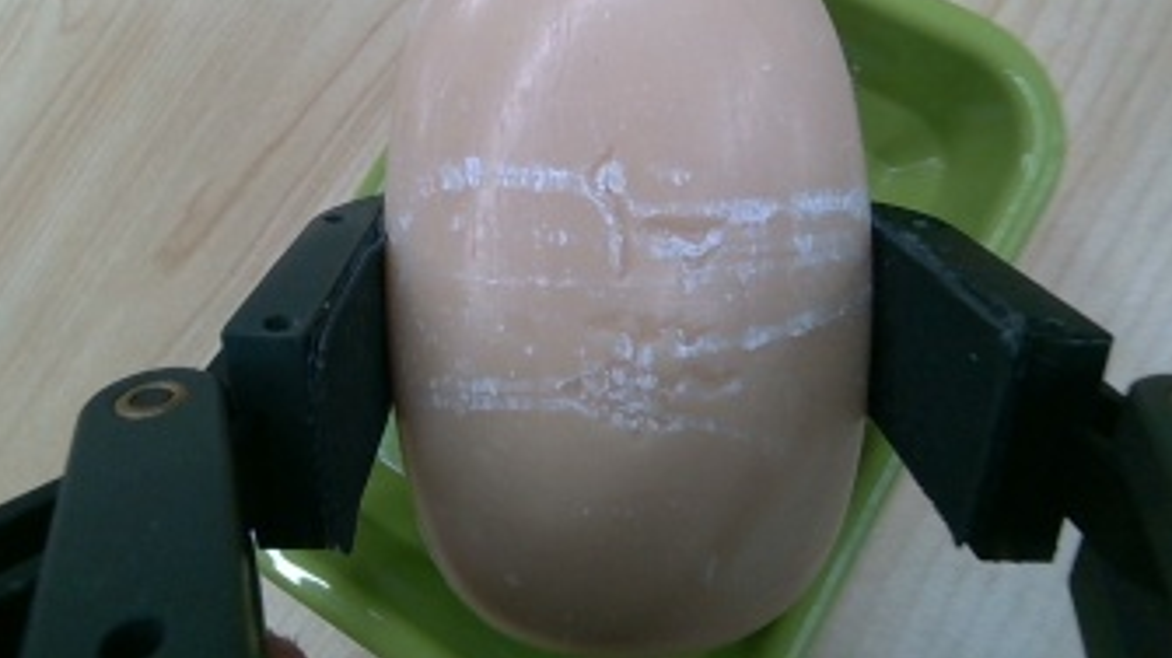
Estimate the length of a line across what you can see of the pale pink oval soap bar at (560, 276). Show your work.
Real size ≈ 5.2 cm
Edge pixels: (390, 276), (869, 276)
Apparent size = 869 - 390 = 479 px
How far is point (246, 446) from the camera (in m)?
0.07
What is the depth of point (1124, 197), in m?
0.14
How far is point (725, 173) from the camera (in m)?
0.07
